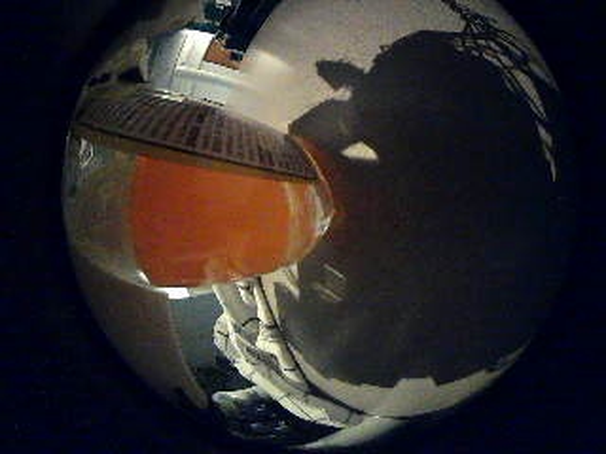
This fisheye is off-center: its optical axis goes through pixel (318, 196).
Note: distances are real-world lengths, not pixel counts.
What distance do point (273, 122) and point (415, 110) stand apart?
0.093 m

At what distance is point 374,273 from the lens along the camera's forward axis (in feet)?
0.140

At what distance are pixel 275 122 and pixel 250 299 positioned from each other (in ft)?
0.539

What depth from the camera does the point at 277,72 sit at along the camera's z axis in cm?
10.2

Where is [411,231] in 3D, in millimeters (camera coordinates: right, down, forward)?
(26, 12, 36)

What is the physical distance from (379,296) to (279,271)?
7.0 cm

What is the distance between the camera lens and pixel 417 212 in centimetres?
3.5

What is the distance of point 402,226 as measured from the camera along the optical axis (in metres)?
0.038

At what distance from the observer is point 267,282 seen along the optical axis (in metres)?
0.100

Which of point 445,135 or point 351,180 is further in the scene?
point 351,180

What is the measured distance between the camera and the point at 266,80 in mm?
119

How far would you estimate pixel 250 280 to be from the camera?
0.347 feet

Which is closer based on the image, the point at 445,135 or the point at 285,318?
the point at 445,135

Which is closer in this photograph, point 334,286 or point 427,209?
point 427,209

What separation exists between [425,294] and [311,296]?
0.055m

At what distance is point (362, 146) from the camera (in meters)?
0.047

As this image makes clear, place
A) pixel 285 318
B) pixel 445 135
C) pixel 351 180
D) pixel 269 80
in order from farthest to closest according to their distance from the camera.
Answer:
1. pixel 269 80
2. pixel 285 318
3. pixel 351 180
4. pixel 445 135

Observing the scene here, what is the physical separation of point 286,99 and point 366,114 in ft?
0.218

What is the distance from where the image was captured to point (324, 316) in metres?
0.057

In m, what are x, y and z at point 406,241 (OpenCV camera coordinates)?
(0.024, 0.015, 0.037)

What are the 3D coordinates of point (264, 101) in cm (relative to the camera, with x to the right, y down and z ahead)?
(-5.6, -8.6, 11.5)

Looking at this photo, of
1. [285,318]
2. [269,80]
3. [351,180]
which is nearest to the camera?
[351,180]

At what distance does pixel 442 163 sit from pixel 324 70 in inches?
2.80
